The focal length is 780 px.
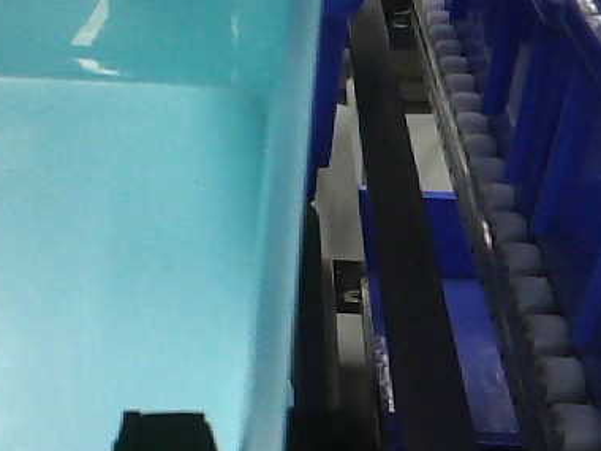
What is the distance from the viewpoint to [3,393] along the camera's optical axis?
194 mm

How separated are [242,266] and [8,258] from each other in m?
0.06

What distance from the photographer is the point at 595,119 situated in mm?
449

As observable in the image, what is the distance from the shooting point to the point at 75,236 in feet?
0.67

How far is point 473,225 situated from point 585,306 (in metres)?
0.17

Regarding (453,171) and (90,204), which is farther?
(453,171)

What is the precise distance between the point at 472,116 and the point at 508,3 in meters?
0.10

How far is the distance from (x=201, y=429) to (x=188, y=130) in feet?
0.46

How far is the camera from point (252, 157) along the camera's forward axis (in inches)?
9.10

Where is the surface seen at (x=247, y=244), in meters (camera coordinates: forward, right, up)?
(0.219, -0.015, -0.005)

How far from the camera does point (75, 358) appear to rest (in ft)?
0.65

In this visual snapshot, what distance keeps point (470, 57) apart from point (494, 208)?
0.22 metres

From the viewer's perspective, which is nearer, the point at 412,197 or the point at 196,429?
the point at 196,429

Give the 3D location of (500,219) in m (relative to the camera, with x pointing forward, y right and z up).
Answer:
(0.585, 0.144, 0.004)

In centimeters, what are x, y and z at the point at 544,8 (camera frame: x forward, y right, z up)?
(50.0, 14.7, 13.2)

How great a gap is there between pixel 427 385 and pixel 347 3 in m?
0.21

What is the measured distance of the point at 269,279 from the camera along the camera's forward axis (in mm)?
118

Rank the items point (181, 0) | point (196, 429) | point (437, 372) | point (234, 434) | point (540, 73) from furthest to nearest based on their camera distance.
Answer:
point (540, 73)
point (437, 372)
point (181, 0)
point (234, 434)
point (196, 429)

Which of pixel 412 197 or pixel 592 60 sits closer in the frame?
pixel 592 60

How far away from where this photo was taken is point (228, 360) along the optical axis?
0.685 feet

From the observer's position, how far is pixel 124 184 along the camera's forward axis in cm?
21.2

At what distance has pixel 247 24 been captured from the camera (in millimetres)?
241

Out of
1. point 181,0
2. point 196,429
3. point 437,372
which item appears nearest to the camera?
point 196,429
